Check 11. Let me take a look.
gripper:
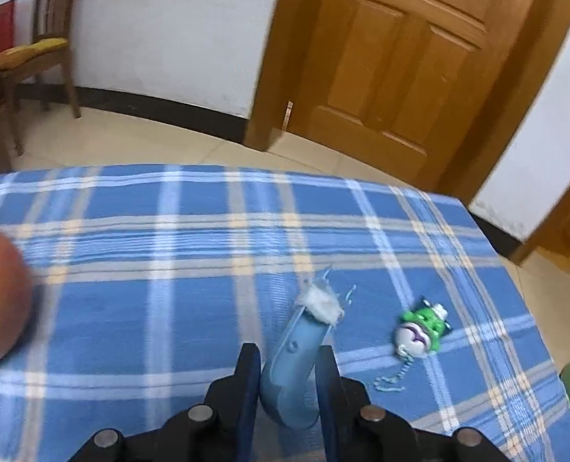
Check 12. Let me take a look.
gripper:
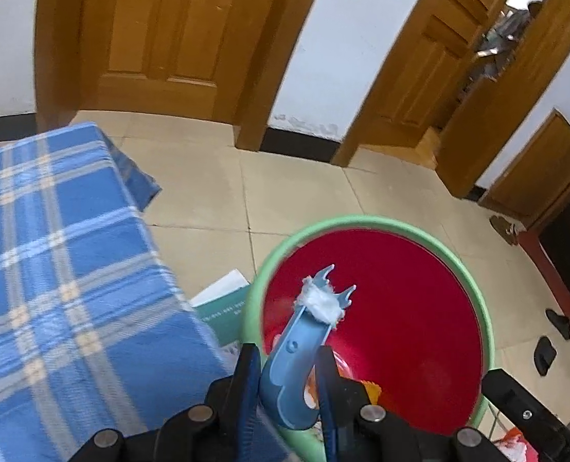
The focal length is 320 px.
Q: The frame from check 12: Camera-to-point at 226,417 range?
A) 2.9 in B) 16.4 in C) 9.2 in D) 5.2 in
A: A
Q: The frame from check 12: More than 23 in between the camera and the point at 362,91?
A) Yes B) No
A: A
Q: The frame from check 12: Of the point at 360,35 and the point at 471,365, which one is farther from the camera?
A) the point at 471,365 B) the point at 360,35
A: B
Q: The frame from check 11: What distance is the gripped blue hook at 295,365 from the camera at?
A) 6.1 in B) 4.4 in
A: B
